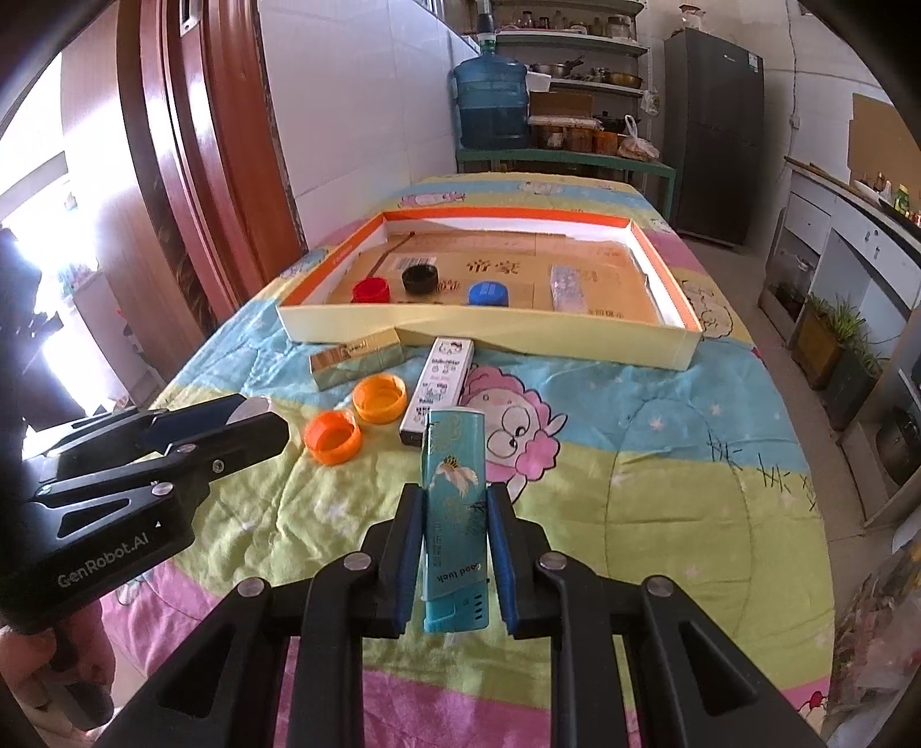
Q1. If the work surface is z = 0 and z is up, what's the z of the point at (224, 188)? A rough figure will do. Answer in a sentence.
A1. Measured up from the work surface, the point at (224, 188) is at 129 mm.

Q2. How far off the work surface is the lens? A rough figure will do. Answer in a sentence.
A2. The camera is 145 mm above the work surface.

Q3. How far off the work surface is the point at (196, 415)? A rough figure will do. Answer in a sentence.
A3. Measured up from the work surface, the point at (196, 415) is at 56 mm.

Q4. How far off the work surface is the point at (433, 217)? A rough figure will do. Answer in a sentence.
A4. Measured up from the work surface, the point at (433, 217) is at 22 mm.

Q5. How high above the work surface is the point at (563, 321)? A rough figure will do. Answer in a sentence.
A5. The point at (563, 321) is 28 mm above the work surface.

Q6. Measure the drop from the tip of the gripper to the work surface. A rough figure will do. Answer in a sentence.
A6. The tool tip's height over the work surface is 26 mm.

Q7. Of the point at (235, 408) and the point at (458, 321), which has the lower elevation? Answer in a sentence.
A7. Of the point at (235, 408) and the point at (458, 321), the point at (458, 321) is lower.

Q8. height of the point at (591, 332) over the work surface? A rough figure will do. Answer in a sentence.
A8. Relative to the work surface, the height of the point at (591, 332) is 22 mm.

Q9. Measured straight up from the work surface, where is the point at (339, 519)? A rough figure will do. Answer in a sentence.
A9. Relative to the work surface, the height of the point at (339, 519) is 0 mm.

